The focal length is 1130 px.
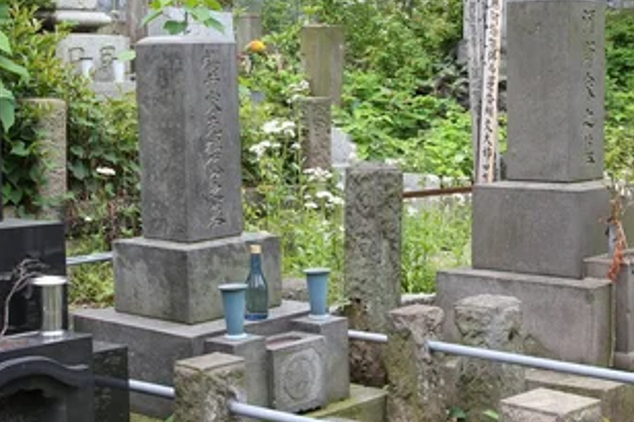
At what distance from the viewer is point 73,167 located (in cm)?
860

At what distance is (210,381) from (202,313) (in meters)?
1.06

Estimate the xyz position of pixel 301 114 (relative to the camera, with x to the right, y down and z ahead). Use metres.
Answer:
(-0.14, -0.88, 10.22)

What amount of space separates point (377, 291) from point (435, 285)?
1.09 metres

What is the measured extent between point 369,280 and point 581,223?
126 cm

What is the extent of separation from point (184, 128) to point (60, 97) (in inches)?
135

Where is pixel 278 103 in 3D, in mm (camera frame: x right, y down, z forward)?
(-409, -1155, 12160)

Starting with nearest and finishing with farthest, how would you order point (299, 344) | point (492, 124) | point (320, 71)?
point (299, 344), point (492, 124), point (320, 71)

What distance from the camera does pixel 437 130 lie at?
13.3m

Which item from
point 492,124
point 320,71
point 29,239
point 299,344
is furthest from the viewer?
point 320,71

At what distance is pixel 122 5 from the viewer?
1439 cm

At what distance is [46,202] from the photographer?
7.98m

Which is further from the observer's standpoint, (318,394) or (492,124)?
(492,124)

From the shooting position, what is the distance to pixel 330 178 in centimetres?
930

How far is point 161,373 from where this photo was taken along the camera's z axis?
5.27 m

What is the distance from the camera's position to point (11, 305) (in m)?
4.15

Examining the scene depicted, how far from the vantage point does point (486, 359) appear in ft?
16.8

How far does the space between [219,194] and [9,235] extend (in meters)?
1.53

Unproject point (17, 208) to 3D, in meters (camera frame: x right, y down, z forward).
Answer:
(-2.10, -0.02, 8.01)

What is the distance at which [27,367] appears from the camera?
3.88 meters

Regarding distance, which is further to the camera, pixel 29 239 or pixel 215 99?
pixel 215 99

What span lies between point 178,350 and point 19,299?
115 centimetres

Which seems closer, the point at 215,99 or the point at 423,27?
the point at 215,99
